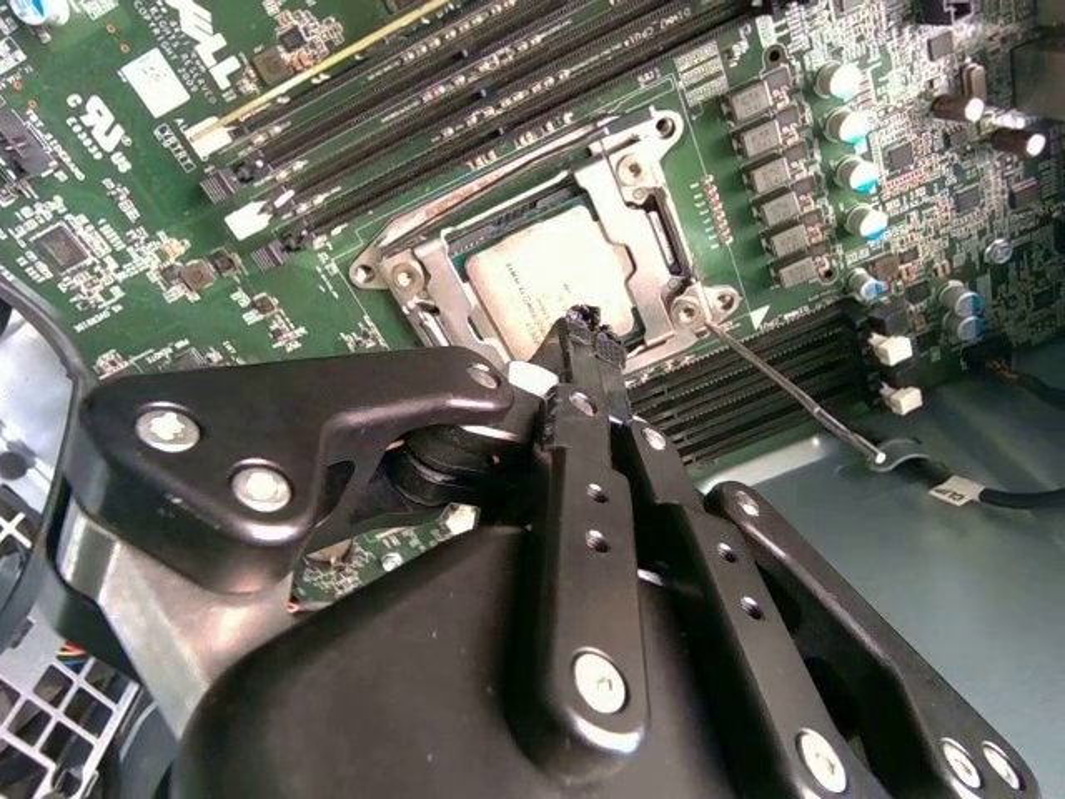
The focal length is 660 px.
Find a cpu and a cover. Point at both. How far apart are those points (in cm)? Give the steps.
Cpu: pixel (530, 283), depth ~ 18.9 cm
Cover: pixel (654, 227), depth ~ 18.6 cm
Gap in the image plane ~ 3.9 cm
Depth gap = 18.9 - 18.6 = 0.3 cm
Total distance = sqrt(gap in the image plane**2 + depth gap**2) = sqrt(3.9**2 + 0.3**2) = 3.9 cm
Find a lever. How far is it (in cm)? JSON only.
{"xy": [784, 383], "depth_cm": 18.7}
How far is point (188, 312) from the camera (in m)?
0.20
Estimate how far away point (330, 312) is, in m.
0.20
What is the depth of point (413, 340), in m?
0.20
